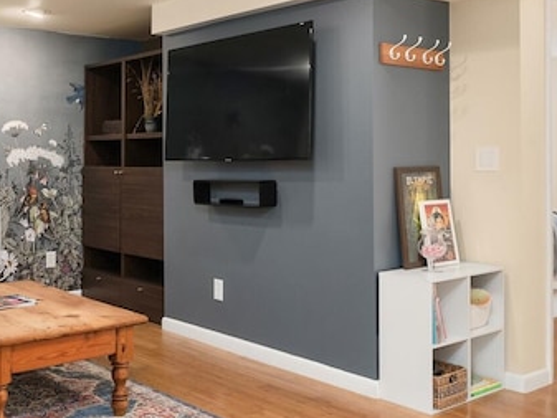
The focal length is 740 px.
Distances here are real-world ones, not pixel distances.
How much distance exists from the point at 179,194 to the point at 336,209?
1385 millimetres

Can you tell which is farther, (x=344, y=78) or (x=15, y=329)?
(x=344, y=78)

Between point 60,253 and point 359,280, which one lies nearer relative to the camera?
point 359,280

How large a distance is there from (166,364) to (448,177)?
190cm

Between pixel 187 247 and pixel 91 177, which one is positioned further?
pixel 91 177

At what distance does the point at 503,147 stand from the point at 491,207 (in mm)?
315

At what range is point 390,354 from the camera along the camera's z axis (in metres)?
3.71

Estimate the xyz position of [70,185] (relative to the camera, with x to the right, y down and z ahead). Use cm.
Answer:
(-173, -19, 598)

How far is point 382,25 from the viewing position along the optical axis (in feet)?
12.4

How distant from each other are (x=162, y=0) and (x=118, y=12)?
0.51m

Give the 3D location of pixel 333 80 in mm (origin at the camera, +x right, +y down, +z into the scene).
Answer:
(281, -678, 3916)

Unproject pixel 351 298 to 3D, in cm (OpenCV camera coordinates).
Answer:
(37, 46, 387)

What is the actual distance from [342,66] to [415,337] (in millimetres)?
1404

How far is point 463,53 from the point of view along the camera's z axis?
13.3 ft

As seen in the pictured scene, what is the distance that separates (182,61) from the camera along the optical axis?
15.1ft

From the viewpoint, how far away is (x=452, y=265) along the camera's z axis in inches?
156

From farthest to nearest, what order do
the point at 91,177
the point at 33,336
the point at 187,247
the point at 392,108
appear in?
the point at 91,177, the point at 187,247, the point at 392,108, the point at 33,336

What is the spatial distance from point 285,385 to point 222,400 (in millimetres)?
416

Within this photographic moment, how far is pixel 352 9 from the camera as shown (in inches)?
150

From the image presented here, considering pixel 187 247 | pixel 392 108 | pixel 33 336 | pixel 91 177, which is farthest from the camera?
pixel 91 177

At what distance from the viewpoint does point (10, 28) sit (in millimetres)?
5550

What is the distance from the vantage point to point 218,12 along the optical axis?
439cm

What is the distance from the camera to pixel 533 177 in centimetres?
393
